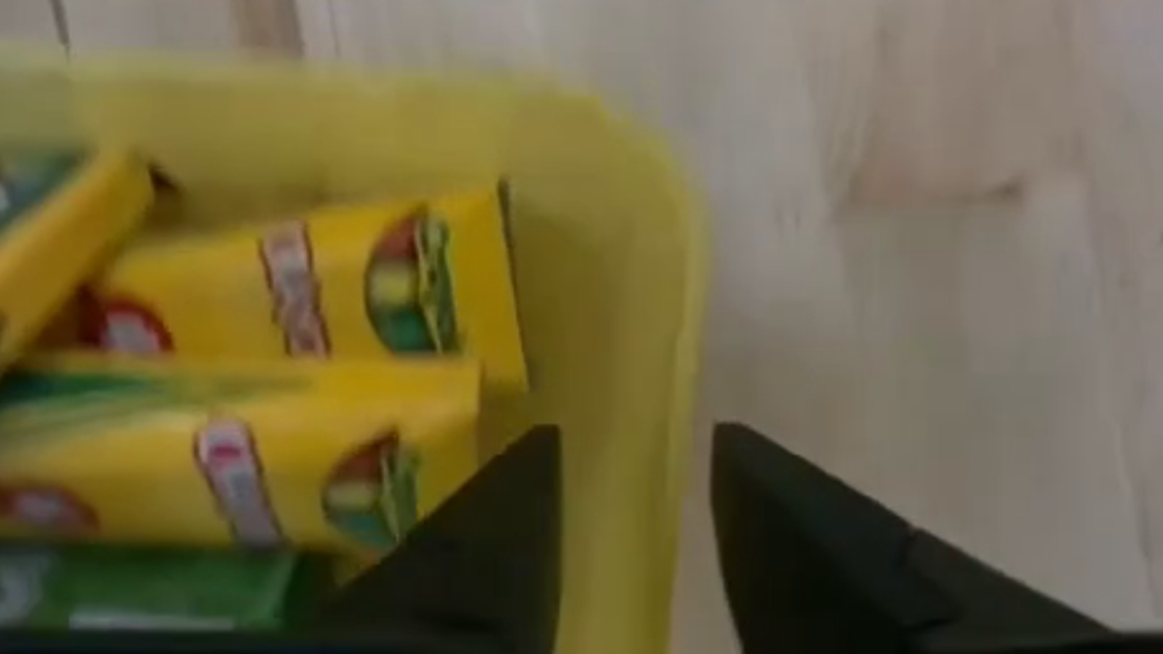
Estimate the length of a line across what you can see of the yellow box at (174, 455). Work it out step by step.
True span ≈ 2.7 cm
Opposite edges: (173, 542), (176, 363)
Span in the image = sqrt((176 - 173)^2 + (542 - 363)^2) = 179 px
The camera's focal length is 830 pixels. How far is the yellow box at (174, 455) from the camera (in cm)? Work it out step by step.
Depth = focal length * true span / span in the image = 830 * 2.7 / 179 = 12.5 cm
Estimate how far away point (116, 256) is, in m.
0.132
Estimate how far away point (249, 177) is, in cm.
14.5
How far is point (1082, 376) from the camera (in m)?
0.144
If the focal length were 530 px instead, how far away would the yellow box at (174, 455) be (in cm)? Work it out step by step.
Depth = focal length * true span / span in the image = 530 * 2.7 / 179 = 8.0 cm
